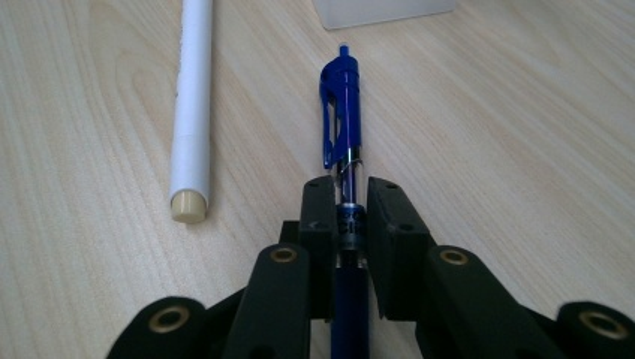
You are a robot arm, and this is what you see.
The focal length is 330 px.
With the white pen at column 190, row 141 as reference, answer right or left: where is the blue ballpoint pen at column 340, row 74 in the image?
right
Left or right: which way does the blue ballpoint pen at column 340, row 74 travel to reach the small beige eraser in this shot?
left
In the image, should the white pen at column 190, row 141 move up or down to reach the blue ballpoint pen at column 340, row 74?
up
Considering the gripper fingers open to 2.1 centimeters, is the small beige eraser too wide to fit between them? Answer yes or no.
no
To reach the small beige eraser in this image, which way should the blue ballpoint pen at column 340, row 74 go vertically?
down
